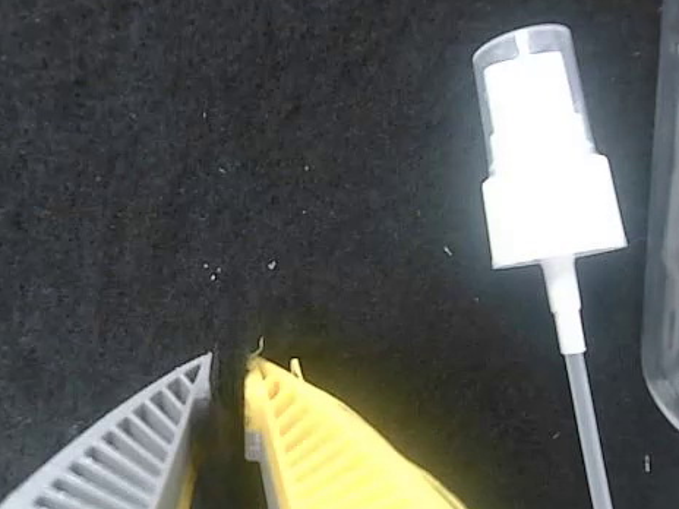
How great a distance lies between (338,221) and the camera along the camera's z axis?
0.434ft

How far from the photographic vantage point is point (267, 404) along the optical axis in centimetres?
11.0

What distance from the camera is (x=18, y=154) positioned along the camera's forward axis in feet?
0.41

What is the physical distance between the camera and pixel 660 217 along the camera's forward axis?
0.13 m

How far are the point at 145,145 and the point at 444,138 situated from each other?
59 mm

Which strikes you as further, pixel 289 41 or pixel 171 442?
pixel 289 41

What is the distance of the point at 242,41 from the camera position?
13.3 cm

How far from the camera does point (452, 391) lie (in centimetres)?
13.2

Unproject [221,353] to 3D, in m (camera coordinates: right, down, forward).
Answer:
(-0.023, 0.019, 0.128)

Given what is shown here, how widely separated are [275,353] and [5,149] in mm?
66

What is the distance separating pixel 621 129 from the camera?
0.14 metres

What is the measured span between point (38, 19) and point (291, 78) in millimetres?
51

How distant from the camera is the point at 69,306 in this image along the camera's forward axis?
125 millimetres

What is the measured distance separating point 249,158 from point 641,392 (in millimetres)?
90

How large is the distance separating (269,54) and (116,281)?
54mm

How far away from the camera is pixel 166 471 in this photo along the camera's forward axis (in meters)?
0.09

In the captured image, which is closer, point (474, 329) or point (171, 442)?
point (171, 442)

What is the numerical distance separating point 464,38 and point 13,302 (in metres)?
0.10

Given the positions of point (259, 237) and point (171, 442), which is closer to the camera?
point (171, 442)

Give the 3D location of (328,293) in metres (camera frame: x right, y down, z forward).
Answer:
(-0.002, 0.008, 0.131)

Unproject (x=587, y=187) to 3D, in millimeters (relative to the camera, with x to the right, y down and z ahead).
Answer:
(43, -11, 120)
